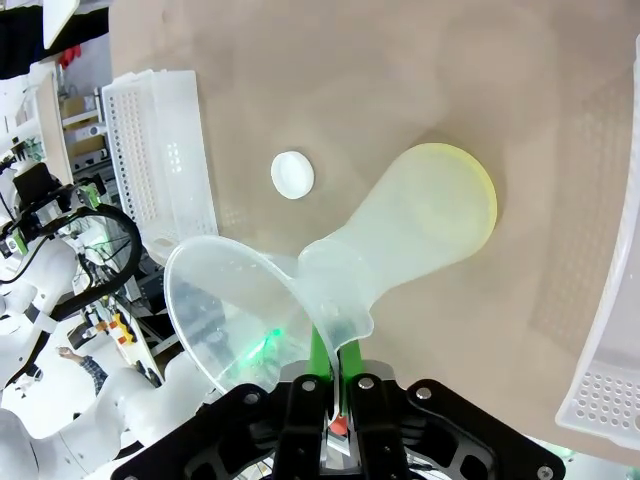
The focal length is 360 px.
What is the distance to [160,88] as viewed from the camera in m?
0.403

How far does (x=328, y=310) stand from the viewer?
0.426ft

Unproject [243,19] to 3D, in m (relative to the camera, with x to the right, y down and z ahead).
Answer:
(-0.092, -0.265, 0.362)

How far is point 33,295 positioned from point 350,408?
626 millimetres

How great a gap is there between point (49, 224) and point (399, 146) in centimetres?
40.9

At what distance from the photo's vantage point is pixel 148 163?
1.974 ft

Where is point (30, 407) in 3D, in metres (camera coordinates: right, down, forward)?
(-2.989, 1.666, 2.558)

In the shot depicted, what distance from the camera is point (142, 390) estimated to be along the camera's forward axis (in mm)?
627

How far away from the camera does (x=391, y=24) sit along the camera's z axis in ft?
0.886

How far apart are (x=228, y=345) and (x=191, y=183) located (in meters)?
0.372

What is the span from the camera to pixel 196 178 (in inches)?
19.83

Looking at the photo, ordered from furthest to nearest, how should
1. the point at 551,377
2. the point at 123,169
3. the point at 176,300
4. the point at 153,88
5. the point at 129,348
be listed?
the point at 129,348
the point at 123,169
the point at 153,88
the point at 551,377
the point at 176,300

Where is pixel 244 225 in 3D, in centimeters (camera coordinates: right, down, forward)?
(-11.0, -2.8, 50.6)

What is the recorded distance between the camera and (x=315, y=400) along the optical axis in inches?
3.66

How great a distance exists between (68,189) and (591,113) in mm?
510

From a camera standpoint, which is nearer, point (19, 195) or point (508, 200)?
point (508, 200)

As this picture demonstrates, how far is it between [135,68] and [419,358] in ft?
2.168

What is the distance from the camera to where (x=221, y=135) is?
0.462m

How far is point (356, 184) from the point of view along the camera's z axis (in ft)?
1.189

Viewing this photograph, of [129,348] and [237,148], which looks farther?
[129,348]

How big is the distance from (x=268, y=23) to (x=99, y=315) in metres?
2.642

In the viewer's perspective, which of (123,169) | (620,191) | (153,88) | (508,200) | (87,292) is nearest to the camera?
(620,191)

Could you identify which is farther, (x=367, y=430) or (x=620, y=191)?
(x=620, y=191)
